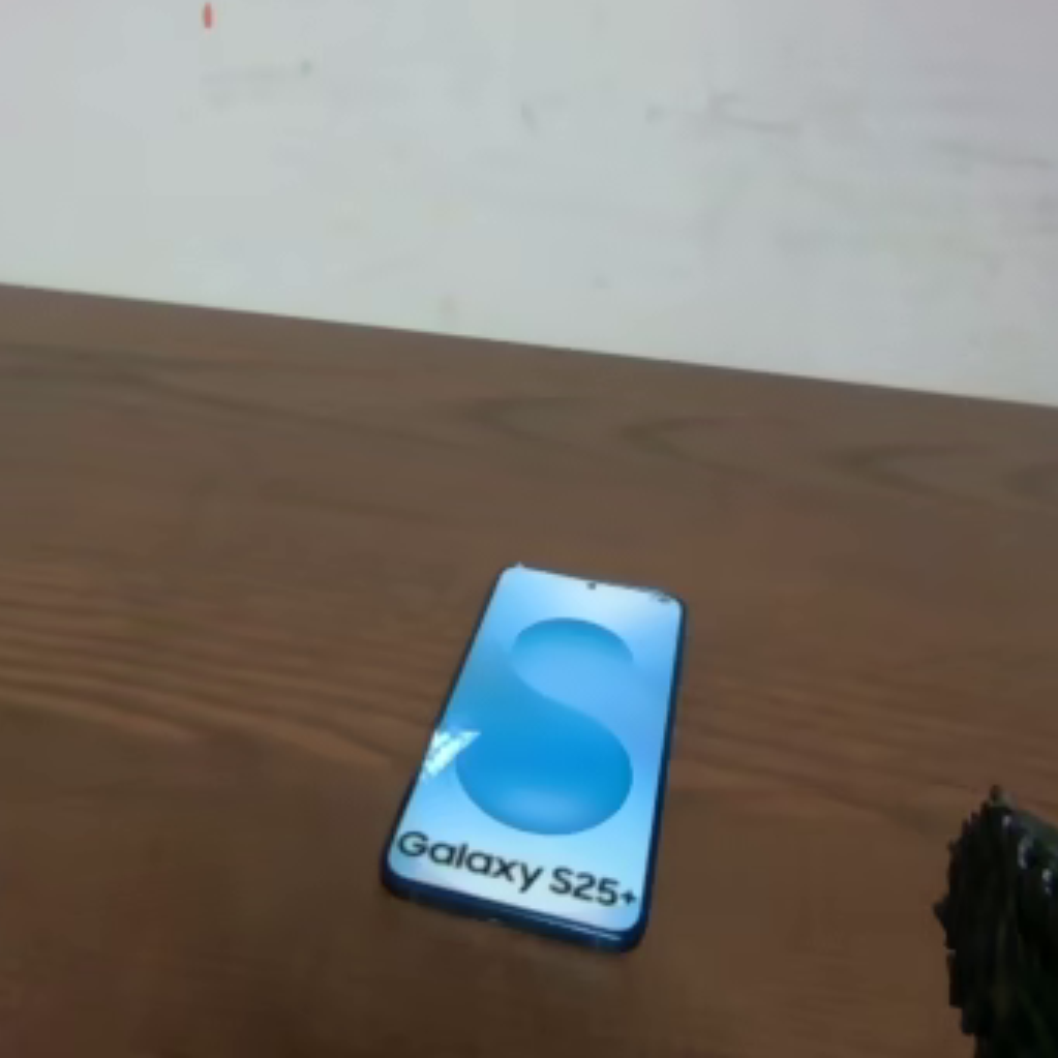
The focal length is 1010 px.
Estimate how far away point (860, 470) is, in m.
0.516
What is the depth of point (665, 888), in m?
0.291
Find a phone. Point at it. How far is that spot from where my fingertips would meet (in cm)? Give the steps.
Where the fingertips would meet: at (470, 857), depth ≈ 9.5 cm
Phone: at (522, 839), depth ≈ 29.1 cm
Ahead = object depth − fingertip depth = 29.1 − 9.5 = 19.6 cm
Right of the fingertips ≈ 1.3 cm
Down from the fingertips ≈ 6.4 cm
Total distance = √(ahead² + right² + down²) = √(19.6² + 1.3² + 6.4²) = 20.7 cm
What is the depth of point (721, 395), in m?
0.577
